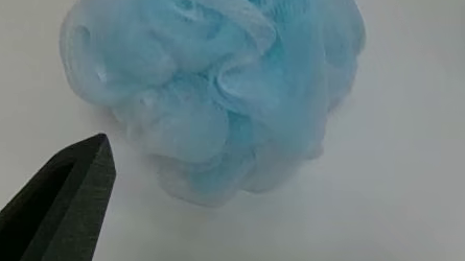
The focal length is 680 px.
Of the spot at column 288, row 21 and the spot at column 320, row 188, the spot at column 320, row 188 is lower.
